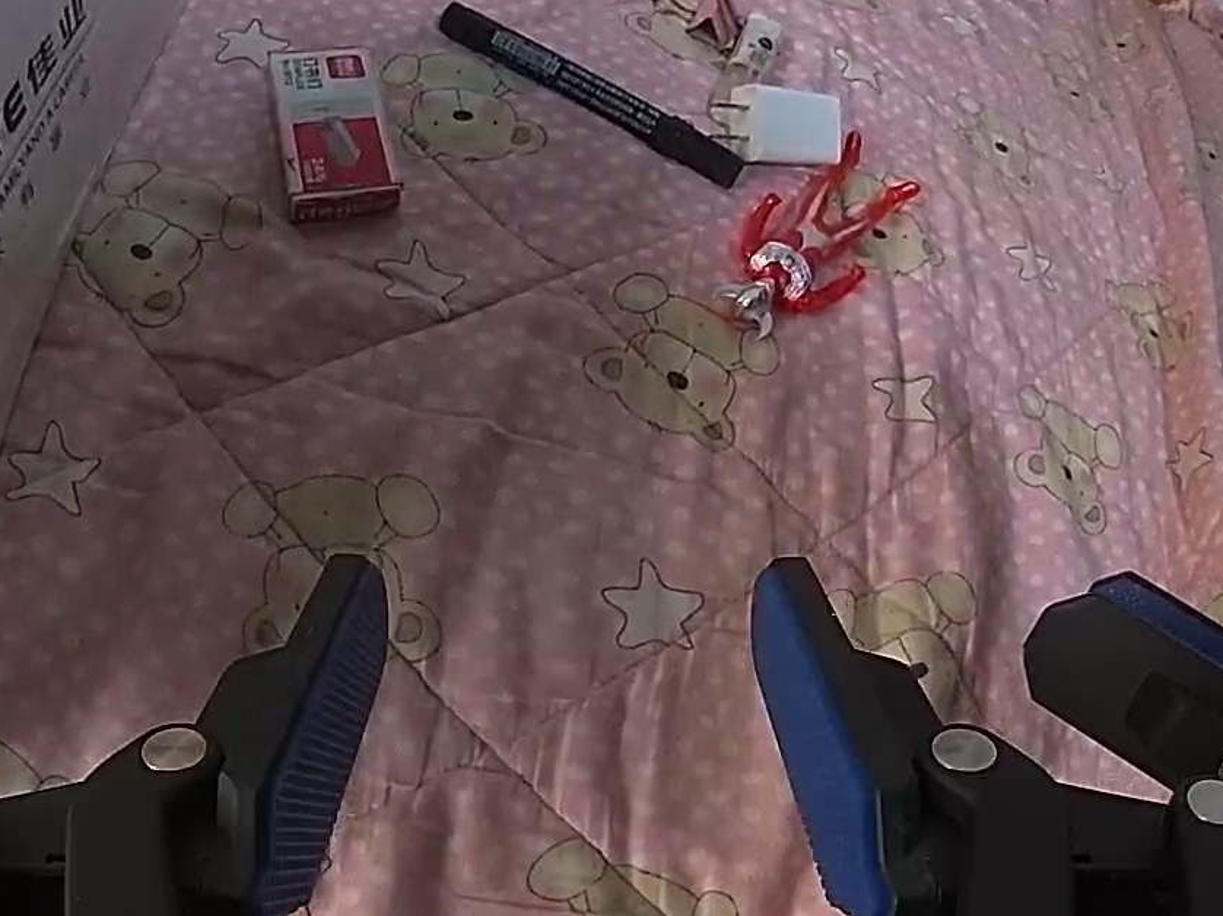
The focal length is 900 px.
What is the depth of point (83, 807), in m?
0.07
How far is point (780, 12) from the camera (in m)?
0.43
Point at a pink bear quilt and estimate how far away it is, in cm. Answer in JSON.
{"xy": [599, 466], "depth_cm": 26.7}
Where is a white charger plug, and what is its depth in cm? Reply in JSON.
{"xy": [788, 126], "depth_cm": 34.5}
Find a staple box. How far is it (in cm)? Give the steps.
Pixel: (336, 137)
Edge pixels: (279, 140), (383, 122)
Size in pixels = √((383 - 279)² + (140 - 122)²) = 106 px
Real size ≈ 3.6 cm
Depth = focal length · real size / size in pixels = 900 · 3.6 / 106 = 30.6 cm
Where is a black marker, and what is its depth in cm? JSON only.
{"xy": [591, 94], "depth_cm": 34.0}
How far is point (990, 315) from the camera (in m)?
0.35
